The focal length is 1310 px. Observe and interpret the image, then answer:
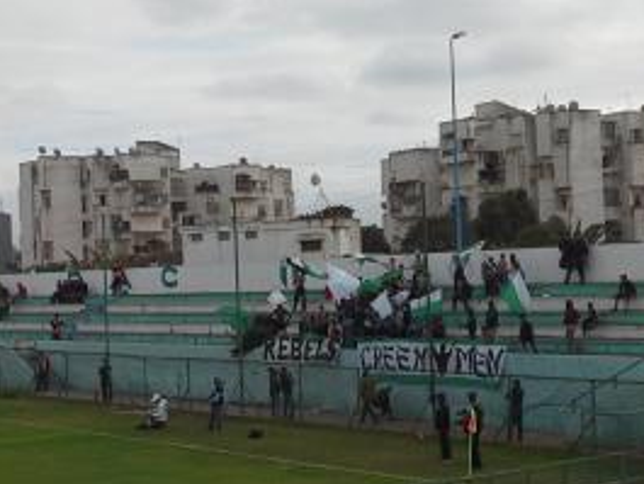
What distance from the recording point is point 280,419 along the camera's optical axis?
39.8 meters

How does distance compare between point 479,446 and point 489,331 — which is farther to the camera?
point 489,331

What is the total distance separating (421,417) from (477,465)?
27.3ft

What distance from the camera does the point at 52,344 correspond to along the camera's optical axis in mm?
52968

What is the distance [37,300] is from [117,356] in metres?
21.1

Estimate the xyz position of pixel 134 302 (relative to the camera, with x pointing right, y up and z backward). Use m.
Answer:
(-8.44, -2.74, -58.99)

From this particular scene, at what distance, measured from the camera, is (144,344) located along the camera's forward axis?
2028 inches

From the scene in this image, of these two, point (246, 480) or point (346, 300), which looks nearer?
point (246, 480)

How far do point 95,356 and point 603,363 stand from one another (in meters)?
21.6

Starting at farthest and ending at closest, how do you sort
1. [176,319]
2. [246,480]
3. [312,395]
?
[176,319] → [312,395] → [246,480]

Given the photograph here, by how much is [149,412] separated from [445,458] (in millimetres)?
10898

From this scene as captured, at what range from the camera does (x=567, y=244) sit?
4283 cm

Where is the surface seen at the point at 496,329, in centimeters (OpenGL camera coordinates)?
(550, -276, -4159)

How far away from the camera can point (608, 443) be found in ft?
104

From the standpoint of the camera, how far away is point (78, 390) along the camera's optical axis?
4974cm

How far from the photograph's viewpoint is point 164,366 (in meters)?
45.9

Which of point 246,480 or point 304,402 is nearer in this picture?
point 246,480

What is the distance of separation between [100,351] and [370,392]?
49.4 feet

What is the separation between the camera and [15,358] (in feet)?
171

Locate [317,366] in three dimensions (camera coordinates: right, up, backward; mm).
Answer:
(-158, -3874, -41081)

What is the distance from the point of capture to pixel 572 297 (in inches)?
1667

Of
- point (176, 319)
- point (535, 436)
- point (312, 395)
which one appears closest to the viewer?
point (535, 436)

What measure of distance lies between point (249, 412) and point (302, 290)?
7.92 meters
